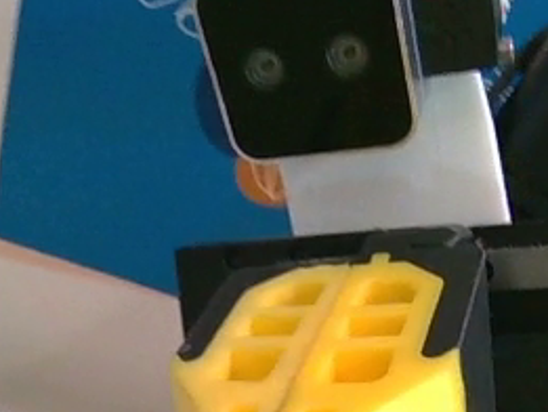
The depth of the spot at <229, 219> is 69 centimetres.
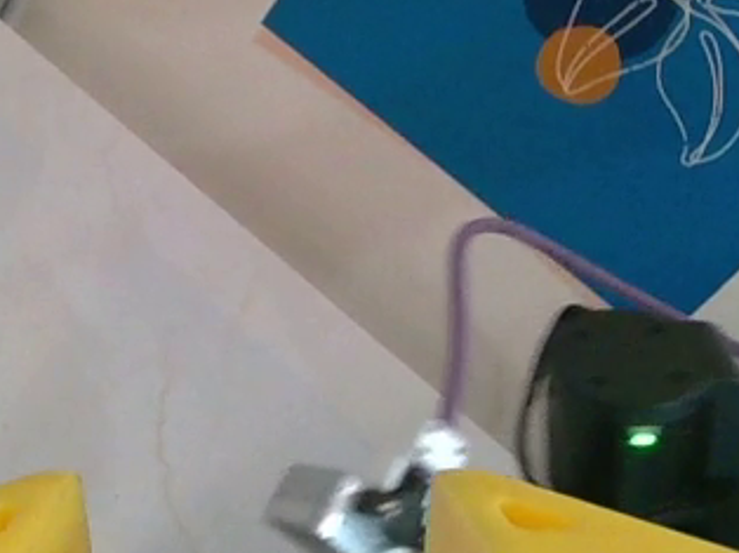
The depth of the spot at <97, 156> is 71 centimetres.
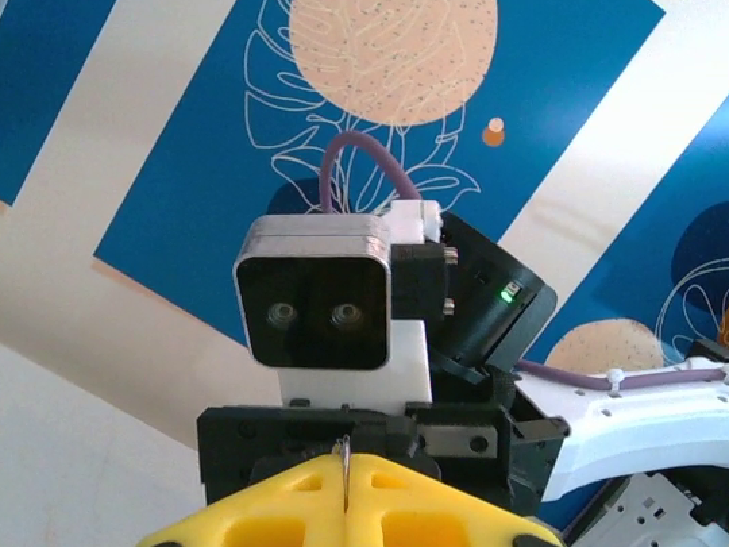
The depth of the spot at <281, 484> is 8 centimetres.
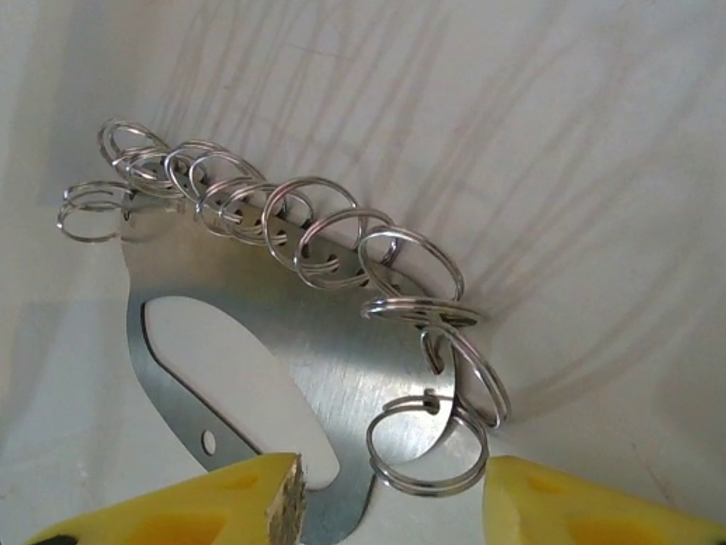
The depth of the spot at <87, 79> is 23 centimetres.
